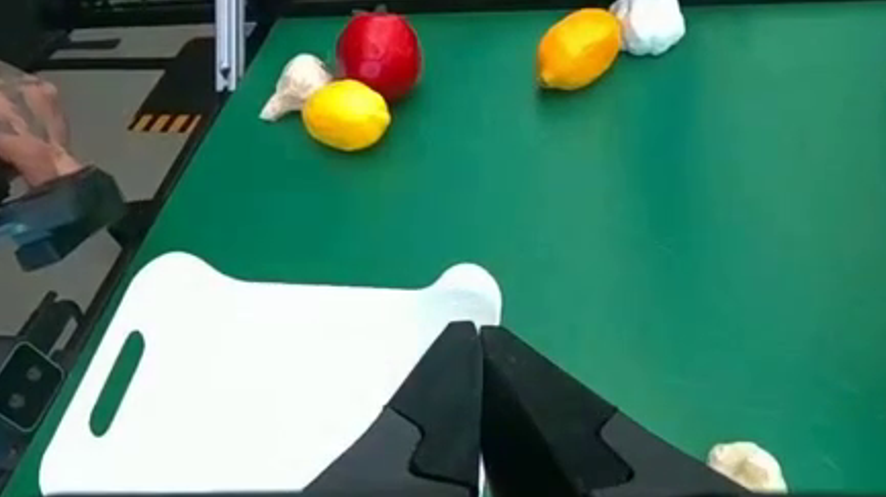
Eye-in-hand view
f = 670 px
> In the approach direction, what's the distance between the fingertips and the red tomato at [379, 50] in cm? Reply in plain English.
Still 42.3 centimeters.
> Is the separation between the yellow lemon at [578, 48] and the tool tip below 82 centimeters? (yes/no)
Yes
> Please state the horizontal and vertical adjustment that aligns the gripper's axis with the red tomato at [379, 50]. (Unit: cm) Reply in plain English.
Approximately 4.3 centimeters to the left and 1.1 centimeters up.
